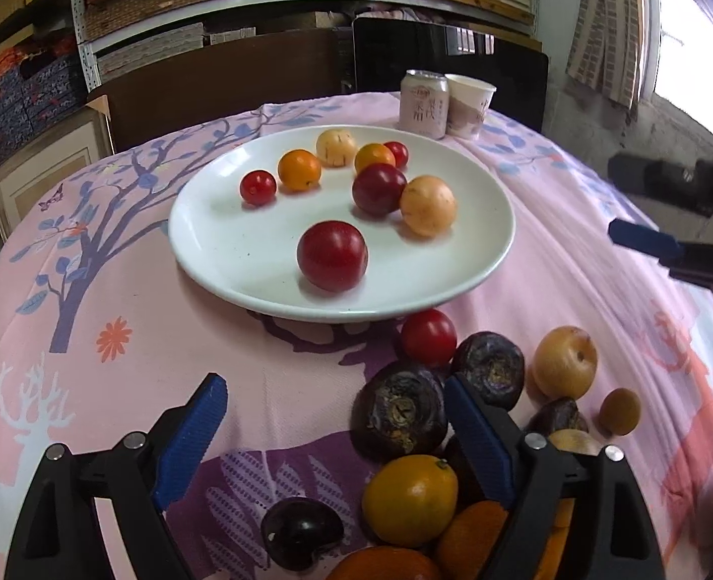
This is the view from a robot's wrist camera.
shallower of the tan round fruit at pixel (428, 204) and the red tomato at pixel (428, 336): red tomato
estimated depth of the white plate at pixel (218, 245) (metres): 0.20
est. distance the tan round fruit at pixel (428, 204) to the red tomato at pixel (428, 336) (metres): 0.09
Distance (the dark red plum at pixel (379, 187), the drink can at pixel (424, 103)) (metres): 0.21
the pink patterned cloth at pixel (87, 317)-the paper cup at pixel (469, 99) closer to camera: pink patterned cloth
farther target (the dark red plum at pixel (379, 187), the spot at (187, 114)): spot at (187, 114)
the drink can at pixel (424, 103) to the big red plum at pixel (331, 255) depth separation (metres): 0.18
